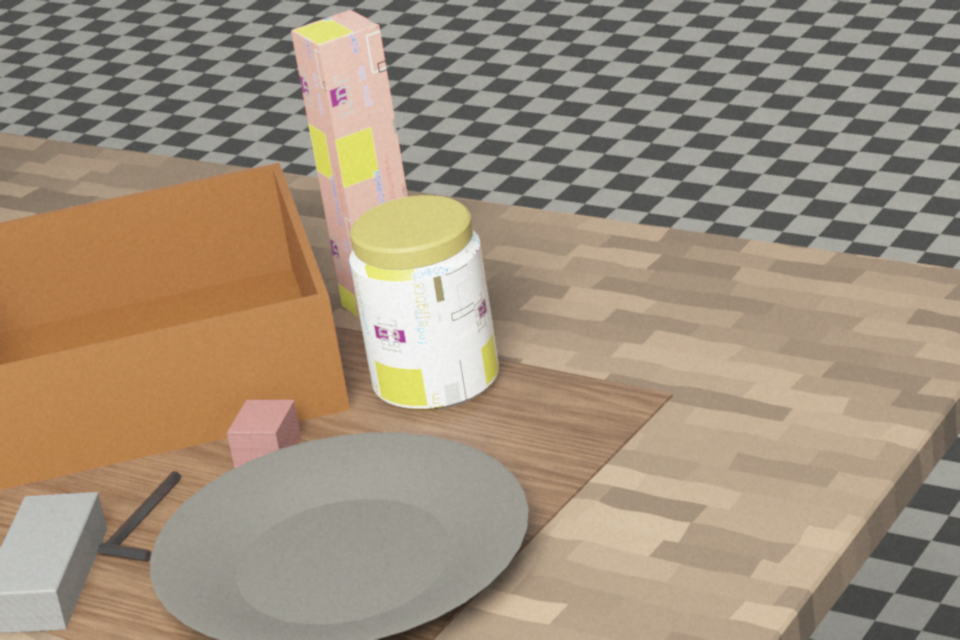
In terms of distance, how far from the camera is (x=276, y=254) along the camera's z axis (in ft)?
5.656

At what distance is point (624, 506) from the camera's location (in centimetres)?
141.9

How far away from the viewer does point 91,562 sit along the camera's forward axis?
1.434 metres

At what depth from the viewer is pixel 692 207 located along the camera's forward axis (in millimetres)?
3246

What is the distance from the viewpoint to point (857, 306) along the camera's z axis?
1.586 meters

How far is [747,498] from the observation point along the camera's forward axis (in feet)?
4.623

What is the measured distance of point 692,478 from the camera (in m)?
1.435

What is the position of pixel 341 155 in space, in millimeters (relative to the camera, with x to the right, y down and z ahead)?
(-89, -106, 1593)

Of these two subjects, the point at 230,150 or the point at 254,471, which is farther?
the point at 230,150

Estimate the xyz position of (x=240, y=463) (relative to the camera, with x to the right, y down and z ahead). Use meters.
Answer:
(-0.146, 0.087, 1.505)

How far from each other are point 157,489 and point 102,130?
2318 mm

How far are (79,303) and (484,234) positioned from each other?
0.287 metres

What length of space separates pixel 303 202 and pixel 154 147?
1.864m

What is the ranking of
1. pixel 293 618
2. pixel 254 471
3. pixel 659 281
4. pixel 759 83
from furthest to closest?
pixel 759 83, pixel 659 281, pixel 254 471, pixel 293 618

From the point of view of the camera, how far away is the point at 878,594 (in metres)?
2.446

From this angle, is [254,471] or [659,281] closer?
[254,471]

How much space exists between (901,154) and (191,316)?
179.5cm
